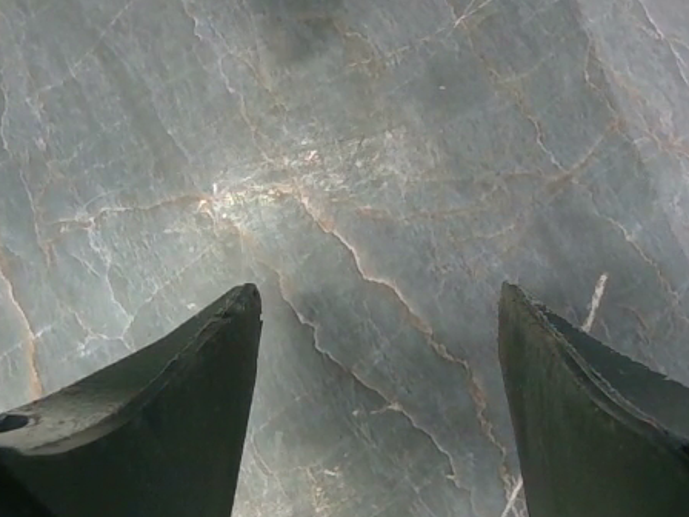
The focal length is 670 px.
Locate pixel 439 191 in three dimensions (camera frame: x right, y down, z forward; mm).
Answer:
(24, -17, 169)

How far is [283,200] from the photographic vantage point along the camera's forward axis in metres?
0.175

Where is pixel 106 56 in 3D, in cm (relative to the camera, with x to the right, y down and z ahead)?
(-6.5, -5.5, 18.2)

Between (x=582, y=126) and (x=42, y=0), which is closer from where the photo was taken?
(x=582, y=126)

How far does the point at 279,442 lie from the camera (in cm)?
17.6

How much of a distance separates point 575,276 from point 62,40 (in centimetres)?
15.2

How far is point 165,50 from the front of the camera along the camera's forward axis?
0.180 metres

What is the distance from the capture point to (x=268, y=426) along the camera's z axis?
0.579 feet

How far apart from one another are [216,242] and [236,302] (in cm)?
5.0

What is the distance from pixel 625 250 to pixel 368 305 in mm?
66

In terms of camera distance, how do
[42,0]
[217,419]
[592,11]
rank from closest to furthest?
1. [217,419]
2. [592,11]
3. [42,0]

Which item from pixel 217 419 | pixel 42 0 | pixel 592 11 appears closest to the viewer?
pixel 217 419

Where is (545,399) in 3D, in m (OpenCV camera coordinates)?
(0.032, 0.022, 0.106)

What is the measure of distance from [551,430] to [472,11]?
11.1 cm

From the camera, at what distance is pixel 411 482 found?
17.1cm

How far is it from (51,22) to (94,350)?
0.091 meters

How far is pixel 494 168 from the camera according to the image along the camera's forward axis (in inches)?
6.55

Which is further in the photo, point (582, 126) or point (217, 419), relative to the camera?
point (582, 126)

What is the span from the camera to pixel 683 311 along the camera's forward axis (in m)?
0.160

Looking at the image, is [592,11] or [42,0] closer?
[592,11]

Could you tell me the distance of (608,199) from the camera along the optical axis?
16.2cm

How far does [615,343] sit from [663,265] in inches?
0.90

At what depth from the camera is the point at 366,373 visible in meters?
0.172
